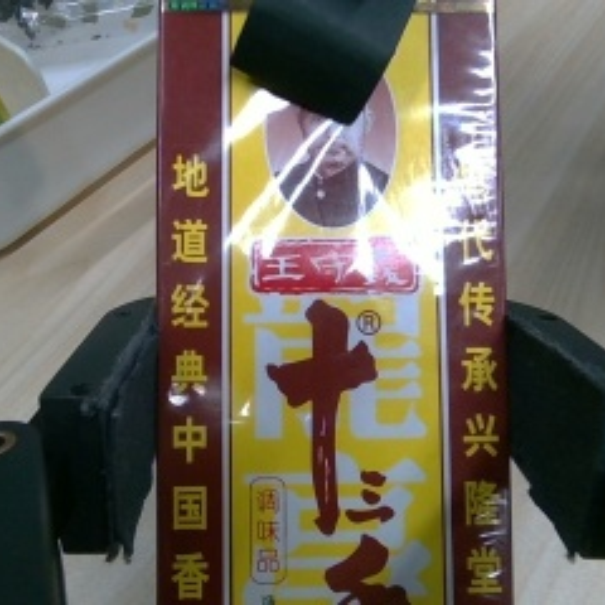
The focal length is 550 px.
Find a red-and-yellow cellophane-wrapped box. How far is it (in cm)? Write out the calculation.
Location: (334, 447)
Endpoints: (159, 310), (502, 304)
Apparent span = sqrt((502 - 159)^2 + (310 - 304)^2) = 343 px
Physical span: about 5.3 cm
Distance = focal length * physical span / apparent span = 550 * 5.3 / 343 = 8.5 cm
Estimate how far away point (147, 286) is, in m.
0.200
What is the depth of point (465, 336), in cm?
8.4
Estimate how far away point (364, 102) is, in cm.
8.7
